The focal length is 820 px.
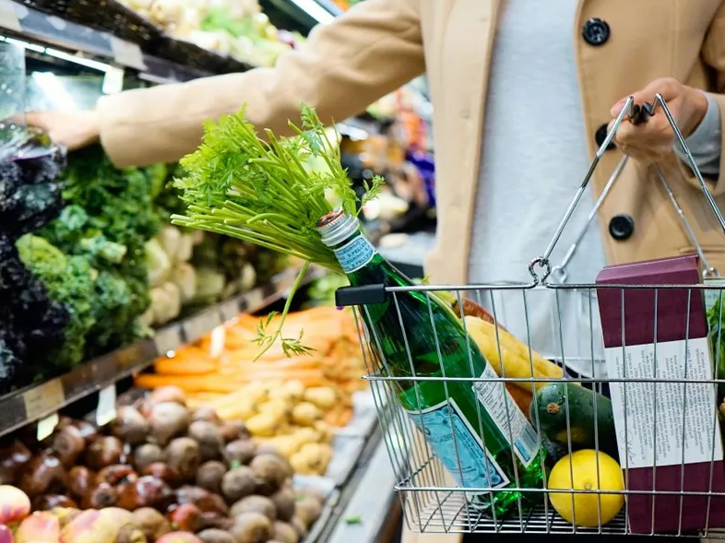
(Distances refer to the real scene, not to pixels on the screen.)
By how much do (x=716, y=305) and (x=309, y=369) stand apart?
2030mm

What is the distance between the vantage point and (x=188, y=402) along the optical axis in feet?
7.88

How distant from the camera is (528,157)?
4.50 ft

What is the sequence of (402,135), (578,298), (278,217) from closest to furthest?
(278,217) → (578,298) → (402,135)

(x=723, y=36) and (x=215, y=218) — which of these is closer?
(x=215, y=218)

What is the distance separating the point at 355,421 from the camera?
268 centimetres

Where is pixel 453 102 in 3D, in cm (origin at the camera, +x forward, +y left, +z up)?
(139, -15, 29)

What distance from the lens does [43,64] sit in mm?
1640

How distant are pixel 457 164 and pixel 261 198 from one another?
67 cm

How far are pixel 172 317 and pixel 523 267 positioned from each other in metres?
1.23

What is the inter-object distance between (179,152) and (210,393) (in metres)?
1.20

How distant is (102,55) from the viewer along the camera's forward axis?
5.44 feet

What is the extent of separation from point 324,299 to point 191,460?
1.92 meters

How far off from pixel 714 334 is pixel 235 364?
2.08 m

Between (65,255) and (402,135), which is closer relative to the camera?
(65,255)

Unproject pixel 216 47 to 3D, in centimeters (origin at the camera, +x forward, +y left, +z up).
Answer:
(249, 44, 68)

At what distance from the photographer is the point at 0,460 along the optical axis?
4.93 ft

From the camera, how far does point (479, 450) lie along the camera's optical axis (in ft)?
2.65

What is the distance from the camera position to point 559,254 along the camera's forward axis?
134 cm

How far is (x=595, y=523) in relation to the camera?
0.82m

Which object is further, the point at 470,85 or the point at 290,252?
the point at 470,85

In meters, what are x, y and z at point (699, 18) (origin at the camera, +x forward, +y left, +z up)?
(1.23, -0.50, 0.38)

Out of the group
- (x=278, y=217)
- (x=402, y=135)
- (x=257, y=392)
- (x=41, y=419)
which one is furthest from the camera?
(x=402, y=135)
